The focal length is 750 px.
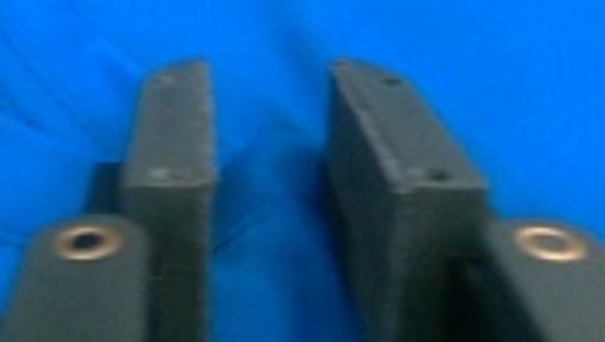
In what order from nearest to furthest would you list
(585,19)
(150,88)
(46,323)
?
(46,323) < (150,88) < (585,19)

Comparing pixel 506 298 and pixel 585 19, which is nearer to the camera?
pixel 506 298

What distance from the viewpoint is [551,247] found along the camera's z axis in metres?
0.072

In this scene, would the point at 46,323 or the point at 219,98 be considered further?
the point at 219,98

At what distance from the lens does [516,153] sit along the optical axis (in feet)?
0.337

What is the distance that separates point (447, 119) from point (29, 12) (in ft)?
0.206

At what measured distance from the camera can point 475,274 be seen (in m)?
0.074

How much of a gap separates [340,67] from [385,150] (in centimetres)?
2.2

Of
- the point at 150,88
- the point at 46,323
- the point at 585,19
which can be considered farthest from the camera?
the point at 585,19

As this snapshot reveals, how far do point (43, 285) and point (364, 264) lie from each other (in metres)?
0.035

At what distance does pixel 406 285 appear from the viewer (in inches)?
2.99

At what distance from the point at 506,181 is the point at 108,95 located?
5.3cm

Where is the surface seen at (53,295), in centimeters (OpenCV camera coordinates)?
(-2.0, 1.0, 6.0)

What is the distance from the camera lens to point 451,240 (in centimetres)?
7.5

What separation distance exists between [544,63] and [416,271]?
0.048 metres

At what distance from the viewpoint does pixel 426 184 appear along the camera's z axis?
0.241ft

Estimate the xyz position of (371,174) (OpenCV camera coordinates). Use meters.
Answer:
(0.007, 0.000, 0.080)

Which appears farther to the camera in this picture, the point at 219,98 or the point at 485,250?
the point at 219,98

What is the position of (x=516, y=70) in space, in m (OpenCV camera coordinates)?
(0.030, -0.014, 0.109)

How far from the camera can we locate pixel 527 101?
0.348 ft

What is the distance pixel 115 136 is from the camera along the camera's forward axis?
0.317 feet

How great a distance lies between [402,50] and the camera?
11.0cm
